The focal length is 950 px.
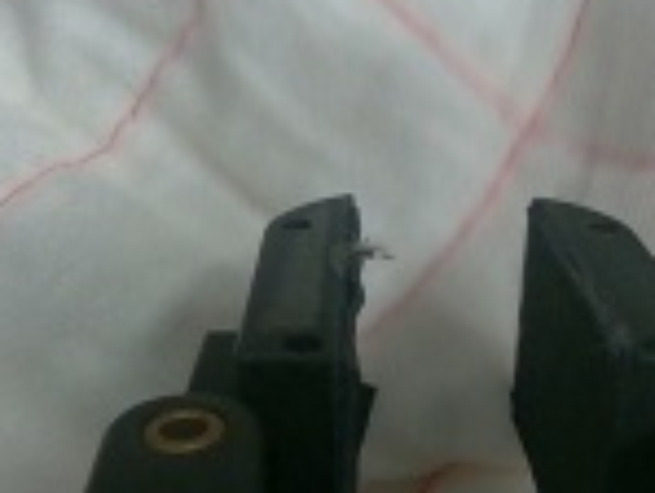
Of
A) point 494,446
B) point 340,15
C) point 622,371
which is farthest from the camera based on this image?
point 340,15

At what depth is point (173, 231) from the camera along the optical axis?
131mm

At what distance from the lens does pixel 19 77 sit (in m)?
0.14

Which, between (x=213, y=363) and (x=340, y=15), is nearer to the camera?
(x=213, y=363)

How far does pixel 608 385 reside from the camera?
74 millimetres

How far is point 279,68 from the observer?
14.3cm

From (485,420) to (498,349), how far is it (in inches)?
0.40

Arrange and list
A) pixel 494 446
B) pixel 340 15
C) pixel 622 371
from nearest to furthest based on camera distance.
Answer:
pixel 622 371 → pixel 494 446 → pixel 340 15

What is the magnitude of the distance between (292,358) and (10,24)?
0.296ft

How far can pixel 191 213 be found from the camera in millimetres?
133

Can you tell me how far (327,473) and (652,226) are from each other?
75mm

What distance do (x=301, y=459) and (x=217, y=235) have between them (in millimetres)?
58

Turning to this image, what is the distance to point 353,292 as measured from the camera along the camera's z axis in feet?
0.31

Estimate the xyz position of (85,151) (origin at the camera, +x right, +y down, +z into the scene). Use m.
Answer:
(-0.034, -0.013, 0.135)

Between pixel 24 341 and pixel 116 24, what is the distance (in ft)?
0.17

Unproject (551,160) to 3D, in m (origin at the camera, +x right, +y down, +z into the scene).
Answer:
(0.033, -0.013, 0.141)

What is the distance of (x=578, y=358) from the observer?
0.265ft

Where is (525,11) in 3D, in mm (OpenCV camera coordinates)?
(32, -38, 152)

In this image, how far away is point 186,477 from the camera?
0.07 metres

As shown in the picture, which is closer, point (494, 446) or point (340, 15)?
point (494, 446)

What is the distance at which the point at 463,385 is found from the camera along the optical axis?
124 mm

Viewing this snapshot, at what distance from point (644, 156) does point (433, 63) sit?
0.113ft
